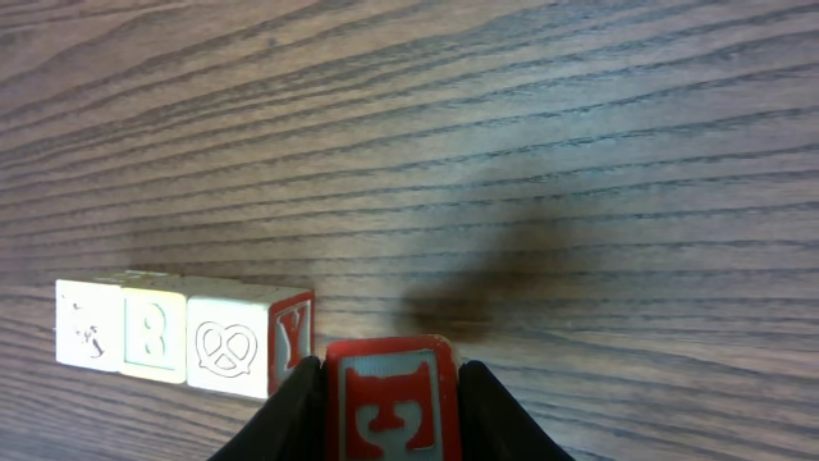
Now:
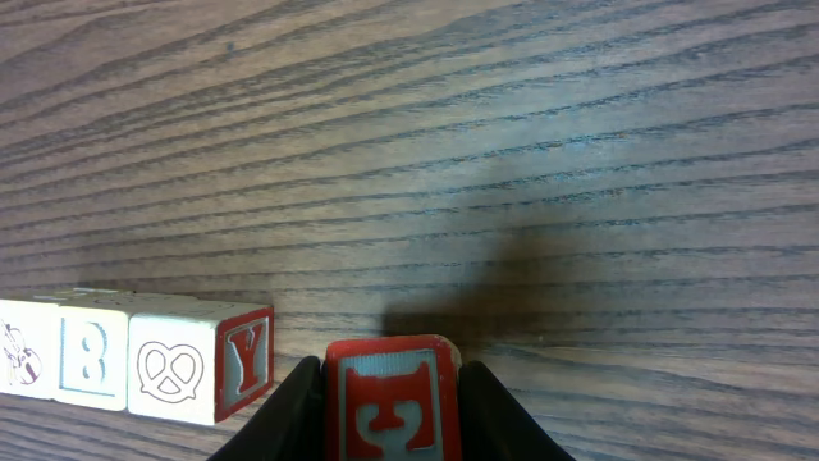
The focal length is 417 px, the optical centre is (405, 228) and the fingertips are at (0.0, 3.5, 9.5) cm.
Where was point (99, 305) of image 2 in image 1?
[157, 287]
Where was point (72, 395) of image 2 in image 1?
[135, 368]
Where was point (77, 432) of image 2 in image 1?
[131, 402]
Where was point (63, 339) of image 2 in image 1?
[126, 318]
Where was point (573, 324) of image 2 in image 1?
[600, 310]
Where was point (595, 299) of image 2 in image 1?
[621, 287]
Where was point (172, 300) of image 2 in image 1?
[220, 283]
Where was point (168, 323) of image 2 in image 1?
[223, 305]
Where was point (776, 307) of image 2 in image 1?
[796, 298]
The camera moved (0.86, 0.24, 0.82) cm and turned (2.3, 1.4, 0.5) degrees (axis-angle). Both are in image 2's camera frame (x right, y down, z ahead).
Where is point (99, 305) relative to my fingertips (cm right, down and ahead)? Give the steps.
In image 1: (157, 287)
Lens distortion: small
Without the rotation = (157, 287) rotated by (-2.3, -1.4, -0.5) degrees = (142, 307)
Parallax in x = 142 − 99 = 43 px
Pixels from centre = 142 − 405 = -263 px
Depth = (focal length × move right − pixels from centre × move ahead) / parallax = (417 × 0.86 − (-263) × 0.82) / 43 = (358.62 − (-215.66)) / 43 = 574.28 / 43 = 13.4 cm
Right of the camera ≈ -10.0 cm
Down from the camera ≈ 2.5 cm
Offset = (right, down, depth) − fingertips = (-10.0, 2.5, 13.4) − (0.0, 3.5, 9.5) = (-10.0, -1.0, 3.9) cm
Would the fingertips close on that exact spot? no
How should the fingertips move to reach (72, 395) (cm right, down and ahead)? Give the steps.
In image 1: (135, 368)
Lens distortion: small
Without the rotation = (135, 368) rotated by (-2.3, -1.4, -0.5) degrees = (118, 392)
Parallax in x = 118 − 72 = 46 px
Pixels from centre = 118 − 405 = -287 px
Depth = (focal length × move right − pixels from centre × move ahead) / parallax = (417 × 0.86 − (-287) × 0.82) / 46 = (358.62 − (-235.34)) / 46 = 593.96 / 46 = 12.9 cm
Right of the camera ≈ -10.5 cm
Down from the camera ≈ 5.2 cm
Offset = (right, down, depth) − fingertips = (-10.5, 5.2, 12.9) − (0.0, 3.5, 9.5) = (-10.5, 1.7, 3.4) cm
Would the fingertips close on that exact spot? no
